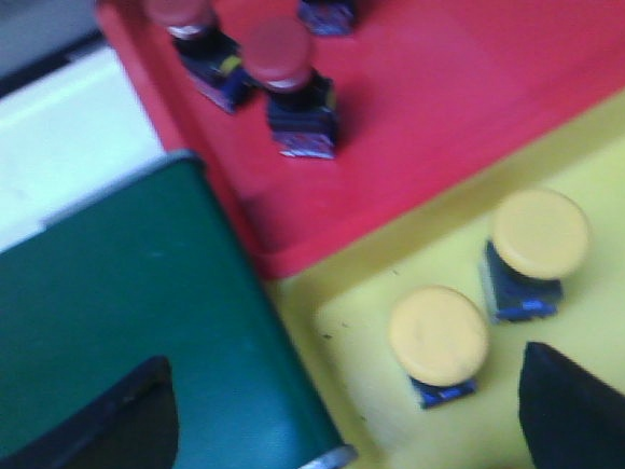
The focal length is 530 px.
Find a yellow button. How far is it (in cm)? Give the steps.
Pixel: (436, 333)
Opposite edges: (415, 290), (460, 381)
Span in the image = √((460 − 415)² + (381 − 290)²) = 102 px
True span ≈ 3.8 cm
Depth = focal length × true span ÷ span in the image = 530 × 3.8 ÷ 102 = 19.7 cm
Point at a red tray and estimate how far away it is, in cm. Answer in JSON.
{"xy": [448, 83], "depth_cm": 33.6}
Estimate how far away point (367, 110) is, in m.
0.337
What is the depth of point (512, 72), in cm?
33.2
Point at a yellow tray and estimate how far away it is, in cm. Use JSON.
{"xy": [619, 159], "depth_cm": 30.4}
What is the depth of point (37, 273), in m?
0.242
